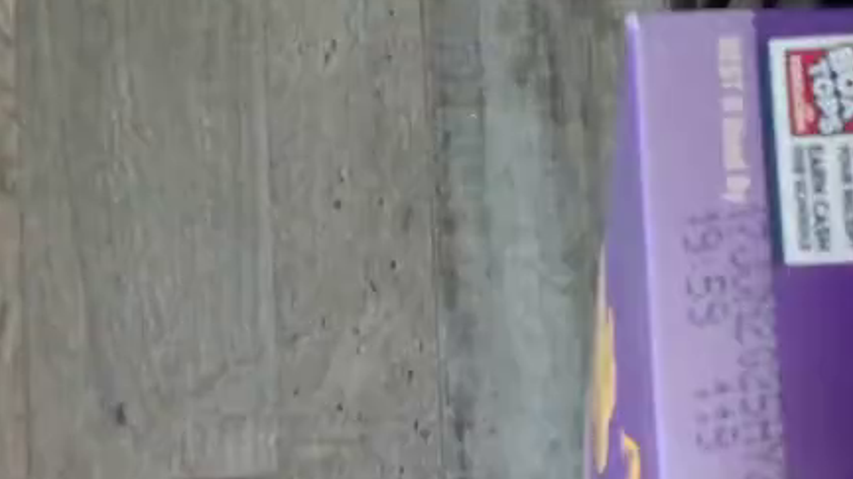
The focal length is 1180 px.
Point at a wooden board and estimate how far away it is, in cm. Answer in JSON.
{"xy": [150, 347], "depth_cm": 41.3}
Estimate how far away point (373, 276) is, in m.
0.42
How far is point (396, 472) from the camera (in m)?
0.41
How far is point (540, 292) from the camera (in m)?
0.42
